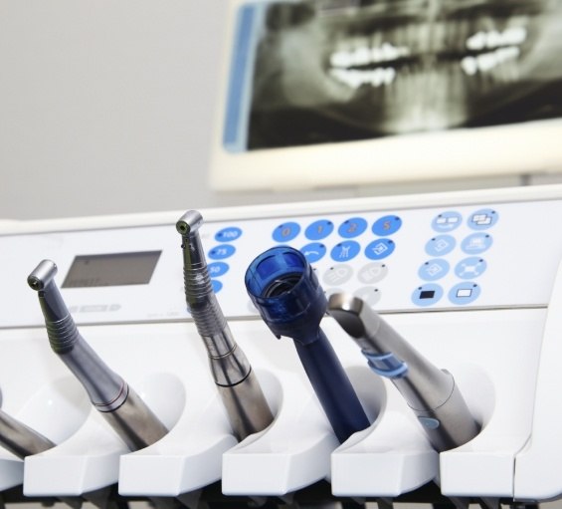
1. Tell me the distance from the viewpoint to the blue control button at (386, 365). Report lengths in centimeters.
61.8 cm.
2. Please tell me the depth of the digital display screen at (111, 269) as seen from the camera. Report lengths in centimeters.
85.7 cm.
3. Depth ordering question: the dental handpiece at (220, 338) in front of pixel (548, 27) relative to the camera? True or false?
True.
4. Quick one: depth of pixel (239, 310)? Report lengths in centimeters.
79.7 cm.
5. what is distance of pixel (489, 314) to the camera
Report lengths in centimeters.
72.9 cm.
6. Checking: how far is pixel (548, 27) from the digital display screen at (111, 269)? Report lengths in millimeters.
445 mm.
